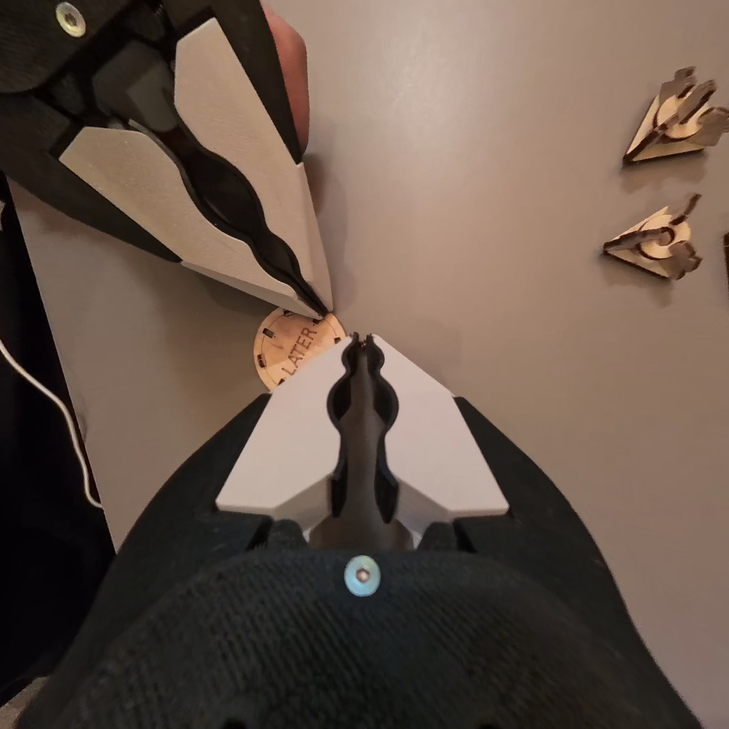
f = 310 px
Q: How far is pixel 204,365 to pixel 669,336 in mm?
A: about 229 mm
Q: Which object, pixel 349,48 or pixel 125,65, has more distance to the camera?
A: pixel 349,48
Q: what depth is pixel 669,336 at
Measure in mm.
A: about 133 mm
Q: Distance of pixel 226,492 from the lens in mm?
A: about 67 mm
Q: Pixel 204,365 and pixel 132,584: which of them is farther from the lens?
A: pixel 204,365
Q: Checking: how far is pixel 226,492 from pixel 132,584 in mm?
A: about 20 mm
